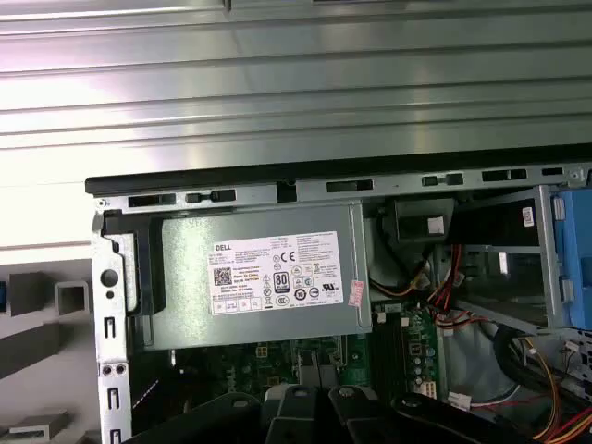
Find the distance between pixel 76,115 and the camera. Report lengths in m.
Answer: The depth is 0.374 metres.
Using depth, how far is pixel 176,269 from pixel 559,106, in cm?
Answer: Around 42.3 centimetres, point to point.
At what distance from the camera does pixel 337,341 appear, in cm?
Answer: I'd estimate 34.7 centimetres.
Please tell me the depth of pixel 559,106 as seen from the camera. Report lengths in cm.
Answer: 38.9 centimetres or so.
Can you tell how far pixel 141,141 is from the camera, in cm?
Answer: About 37.5 centimetres from the camera.
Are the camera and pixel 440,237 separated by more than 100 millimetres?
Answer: Yes
